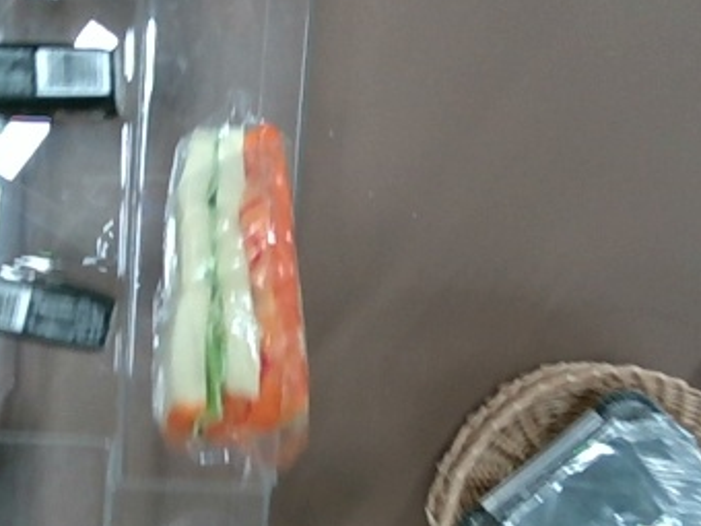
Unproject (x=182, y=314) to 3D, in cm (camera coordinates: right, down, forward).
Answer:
(-6.3, 2.0, 29.5)

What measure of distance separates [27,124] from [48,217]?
0.057 m

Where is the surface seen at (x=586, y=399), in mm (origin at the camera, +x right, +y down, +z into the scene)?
(164, 96, 564)

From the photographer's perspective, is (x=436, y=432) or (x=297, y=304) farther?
(x=436, y=432)

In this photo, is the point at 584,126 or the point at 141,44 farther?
the point at 584,126

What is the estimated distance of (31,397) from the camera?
49.7 cm

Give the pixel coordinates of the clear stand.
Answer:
[213, 75]

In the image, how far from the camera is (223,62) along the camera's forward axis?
0.504 m

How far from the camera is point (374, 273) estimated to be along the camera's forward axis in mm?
539

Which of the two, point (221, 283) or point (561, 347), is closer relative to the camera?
point (221, 283)

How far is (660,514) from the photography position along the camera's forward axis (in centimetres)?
54.1

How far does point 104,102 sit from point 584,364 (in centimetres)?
34.8

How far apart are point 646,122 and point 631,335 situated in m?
0.148

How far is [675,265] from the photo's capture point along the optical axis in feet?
1.919

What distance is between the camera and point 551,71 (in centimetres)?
55.2

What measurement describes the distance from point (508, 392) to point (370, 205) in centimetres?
15.6

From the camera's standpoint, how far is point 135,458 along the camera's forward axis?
1.692 feet

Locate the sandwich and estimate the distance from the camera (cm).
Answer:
(229, 293), 29.9 cm

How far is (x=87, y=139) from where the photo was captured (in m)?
0.489
